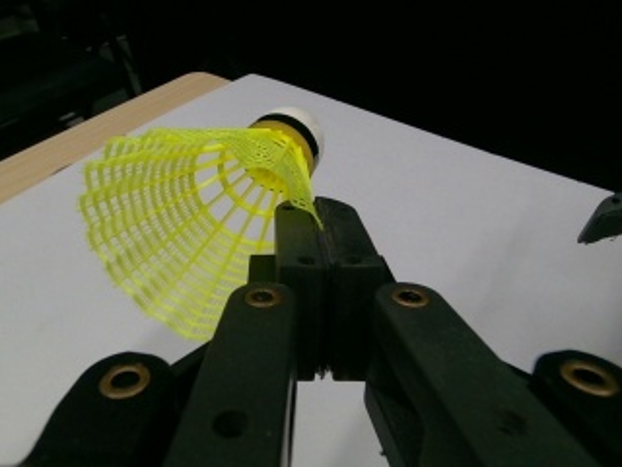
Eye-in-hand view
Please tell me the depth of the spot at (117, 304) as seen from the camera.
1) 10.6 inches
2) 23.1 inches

1

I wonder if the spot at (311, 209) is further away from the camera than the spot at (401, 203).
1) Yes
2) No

2

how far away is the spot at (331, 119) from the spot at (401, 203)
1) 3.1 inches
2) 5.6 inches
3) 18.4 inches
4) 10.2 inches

2

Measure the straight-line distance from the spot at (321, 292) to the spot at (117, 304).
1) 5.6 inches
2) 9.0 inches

2

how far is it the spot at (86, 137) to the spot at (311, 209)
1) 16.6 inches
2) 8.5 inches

1

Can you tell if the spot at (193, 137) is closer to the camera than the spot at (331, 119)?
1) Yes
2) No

1

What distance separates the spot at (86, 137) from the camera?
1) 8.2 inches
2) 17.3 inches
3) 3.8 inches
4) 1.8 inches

2

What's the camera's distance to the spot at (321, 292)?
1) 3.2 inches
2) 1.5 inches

1

